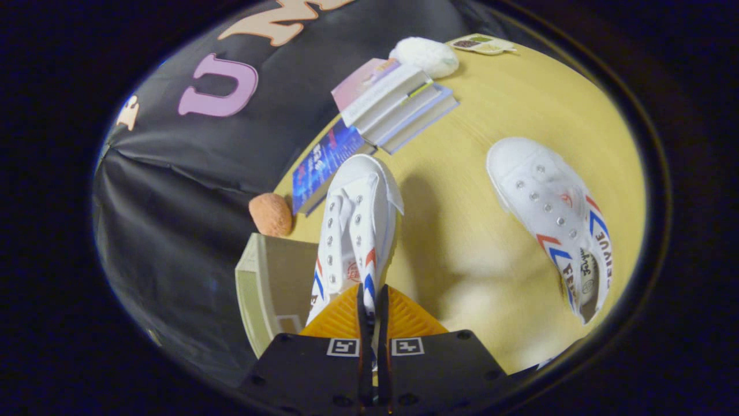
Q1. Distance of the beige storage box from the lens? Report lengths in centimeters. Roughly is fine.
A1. roughly 16 centimetres

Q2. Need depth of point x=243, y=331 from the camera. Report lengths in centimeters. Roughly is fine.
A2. roughly 45 centimetres

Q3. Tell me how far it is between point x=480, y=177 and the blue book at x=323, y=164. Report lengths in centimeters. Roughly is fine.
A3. roughly 32 centimetres

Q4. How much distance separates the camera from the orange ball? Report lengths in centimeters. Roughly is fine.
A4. roughly 46 centimetres

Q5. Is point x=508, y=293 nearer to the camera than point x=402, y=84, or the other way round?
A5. point x=508, y=293

